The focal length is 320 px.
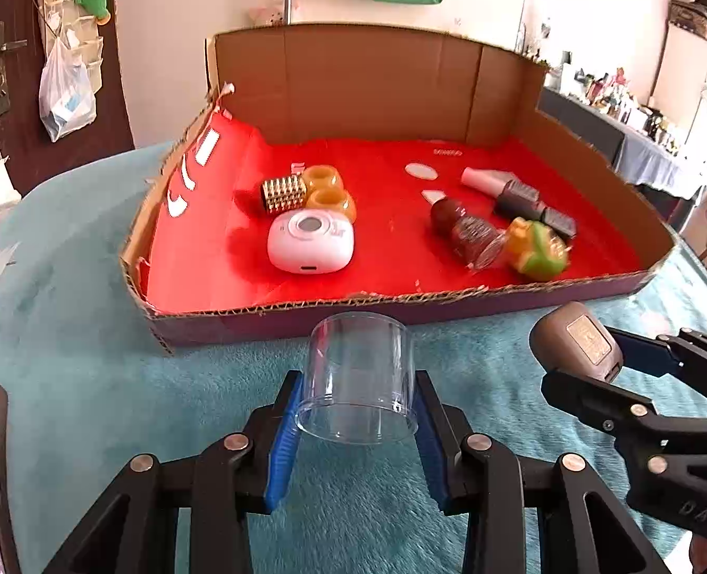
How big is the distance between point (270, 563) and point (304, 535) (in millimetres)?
20

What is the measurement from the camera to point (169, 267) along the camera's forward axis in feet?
0.49

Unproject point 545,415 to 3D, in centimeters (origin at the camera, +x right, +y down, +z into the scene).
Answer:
(10.2, 6.7, 14.0)

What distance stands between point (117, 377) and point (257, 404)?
8.4 centimetres

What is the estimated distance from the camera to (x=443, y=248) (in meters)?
0.22

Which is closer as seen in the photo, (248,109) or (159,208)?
(159,208)

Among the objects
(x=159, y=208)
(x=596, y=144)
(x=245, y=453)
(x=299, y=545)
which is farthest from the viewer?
(x=596, y=144)

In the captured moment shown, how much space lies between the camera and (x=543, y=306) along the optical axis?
185 mm

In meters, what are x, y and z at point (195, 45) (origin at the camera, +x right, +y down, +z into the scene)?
(-0.617, -0.957, 0.893)

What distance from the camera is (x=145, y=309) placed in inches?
4.71

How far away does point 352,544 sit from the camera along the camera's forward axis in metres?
0.10

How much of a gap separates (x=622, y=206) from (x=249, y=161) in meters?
0.34

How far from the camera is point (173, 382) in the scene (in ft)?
0.46

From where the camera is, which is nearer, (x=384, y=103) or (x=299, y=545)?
(x=299, y=545)

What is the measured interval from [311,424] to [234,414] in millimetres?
49

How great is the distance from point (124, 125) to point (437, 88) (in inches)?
53.10

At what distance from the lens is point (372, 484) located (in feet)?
0.39

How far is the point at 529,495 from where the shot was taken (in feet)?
0.20

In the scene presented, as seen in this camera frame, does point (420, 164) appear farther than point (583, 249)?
Yes

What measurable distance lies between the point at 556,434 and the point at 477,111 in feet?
1.16

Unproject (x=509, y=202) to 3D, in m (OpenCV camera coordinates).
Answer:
(0.132, -0.073, 0.248)

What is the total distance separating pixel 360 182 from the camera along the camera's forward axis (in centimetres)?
27.2

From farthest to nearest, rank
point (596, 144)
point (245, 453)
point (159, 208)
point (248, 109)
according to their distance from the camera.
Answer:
1. point (596, 144)
2. point (248, 109)
3. point (159, 208)
4. point (245, 453)
